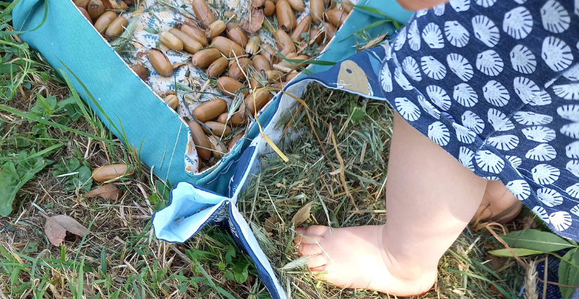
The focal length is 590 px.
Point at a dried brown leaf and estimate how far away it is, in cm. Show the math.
Position in the image: (62, 228)
Endpoints: (44, 227), (88, 229)
Apparent size = sqrt((88 - 44)^2 + (229 - 227)^2) = 44 px
Physical size ≈ 3.2 cm
Distance = focal length * physical size / apparent size = 590 * 3.2 / 44 = 42.9 cm
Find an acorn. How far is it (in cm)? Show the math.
Position in the image: (111, 172)
Endpoints: (92, 175), (132, 169)
Apparent size = sqrt((132 - 92)^2 + (175 - 169)^2) = 40 px
Physical size ≈ 3.1 cm
Distance = focal length * physical size / apparent size = 590 * 3.1 / 40 = 45.7 cm
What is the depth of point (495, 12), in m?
0.294
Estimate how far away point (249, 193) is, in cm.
45.6
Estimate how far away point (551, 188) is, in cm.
33.5
